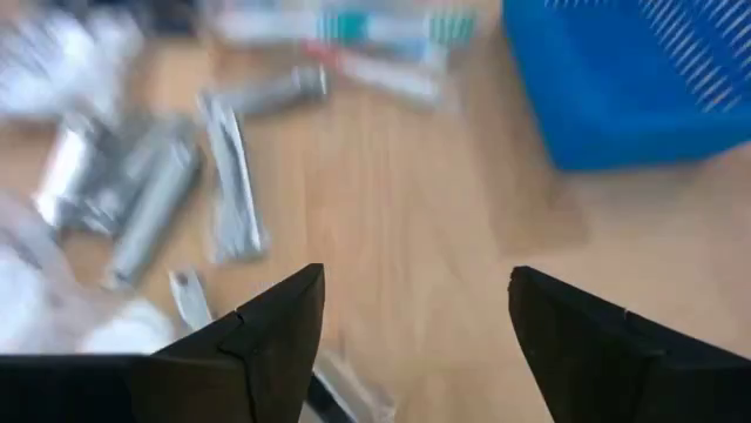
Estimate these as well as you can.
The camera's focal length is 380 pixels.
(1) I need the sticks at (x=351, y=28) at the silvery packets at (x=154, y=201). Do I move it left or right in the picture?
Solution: left
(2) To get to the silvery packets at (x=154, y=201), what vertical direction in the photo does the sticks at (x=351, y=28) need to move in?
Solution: down
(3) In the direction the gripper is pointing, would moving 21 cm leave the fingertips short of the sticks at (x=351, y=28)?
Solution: no
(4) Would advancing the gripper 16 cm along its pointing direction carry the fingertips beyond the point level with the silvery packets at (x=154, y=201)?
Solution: yes
